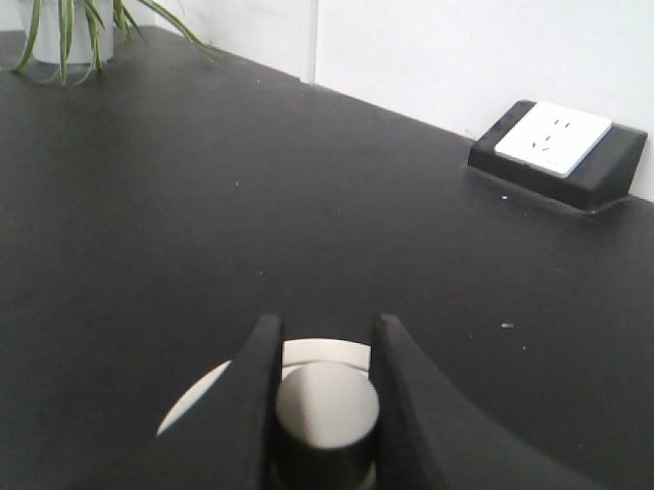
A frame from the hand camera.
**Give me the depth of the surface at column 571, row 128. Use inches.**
Roughly 21.5 inches from the viewpoint.

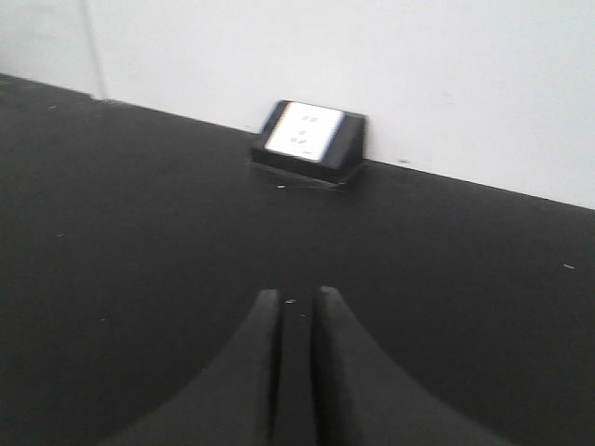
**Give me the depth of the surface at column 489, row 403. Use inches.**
Roughly 13.6 inches from the viewpoint.

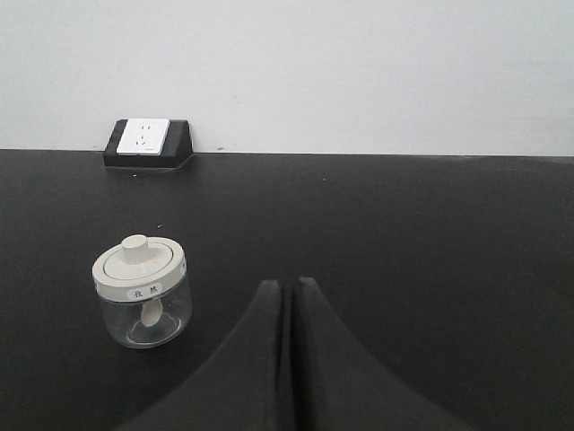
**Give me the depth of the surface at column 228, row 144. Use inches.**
Roughly 35.4 inches from the viewpoint.

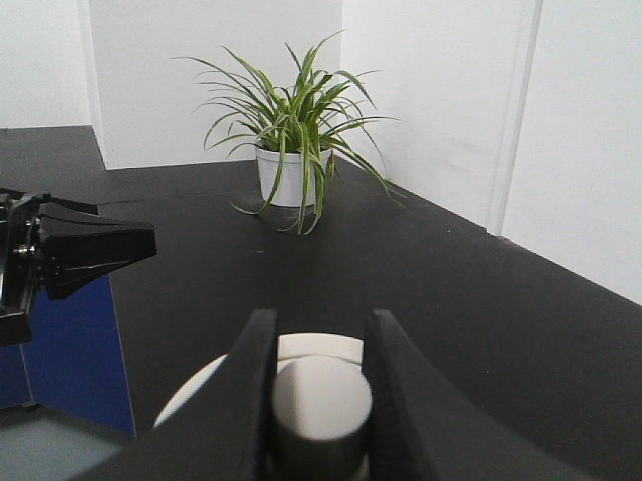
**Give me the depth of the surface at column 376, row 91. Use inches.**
Roughly 54.1 inches from the viewpoint.

